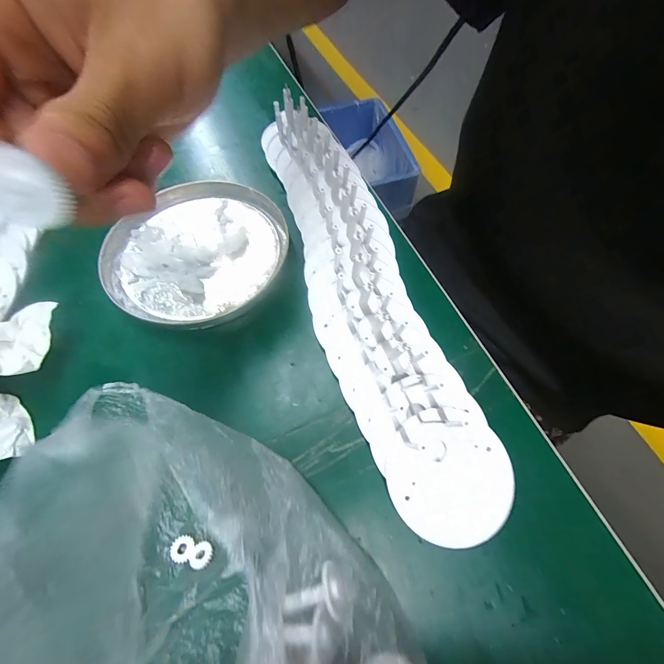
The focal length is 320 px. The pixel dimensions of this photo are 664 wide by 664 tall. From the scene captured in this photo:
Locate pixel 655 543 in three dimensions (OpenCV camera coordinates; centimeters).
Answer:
(33.4, 21.8, 33.0)

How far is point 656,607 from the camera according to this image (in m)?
0.141

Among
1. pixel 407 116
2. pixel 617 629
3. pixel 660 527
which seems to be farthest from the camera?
pixel 407 116

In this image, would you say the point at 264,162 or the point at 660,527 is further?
the point at 660,527

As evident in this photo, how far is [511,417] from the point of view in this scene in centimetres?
18.0

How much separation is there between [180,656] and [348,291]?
0.618ft

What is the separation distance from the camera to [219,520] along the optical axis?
0.423ft

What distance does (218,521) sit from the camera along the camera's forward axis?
0.422 feet

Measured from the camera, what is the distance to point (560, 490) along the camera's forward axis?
0.165 m

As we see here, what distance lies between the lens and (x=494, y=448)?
165 millimetres

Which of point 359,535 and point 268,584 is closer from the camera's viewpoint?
point 268,584

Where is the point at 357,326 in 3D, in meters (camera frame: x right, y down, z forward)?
(0.015, -0.003, 0.191)

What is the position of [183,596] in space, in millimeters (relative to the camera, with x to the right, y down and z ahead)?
(-63, 112, 136)

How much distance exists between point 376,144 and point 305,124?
3.603ft

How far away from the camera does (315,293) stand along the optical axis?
0.206 metres

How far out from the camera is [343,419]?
17.9 centimetres

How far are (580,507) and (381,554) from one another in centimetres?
10.4

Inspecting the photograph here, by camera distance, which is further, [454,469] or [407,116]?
[407,116]

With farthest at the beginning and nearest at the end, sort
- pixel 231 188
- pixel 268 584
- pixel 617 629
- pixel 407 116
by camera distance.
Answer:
pixel 407 116
pixel 231 188
pixel 617 629
pixel 268 584

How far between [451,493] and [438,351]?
0.074 m

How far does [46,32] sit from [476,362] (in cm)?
22.6

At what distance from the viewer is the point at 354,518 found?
158mm

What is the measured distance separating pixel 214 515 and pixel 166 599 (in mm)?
48
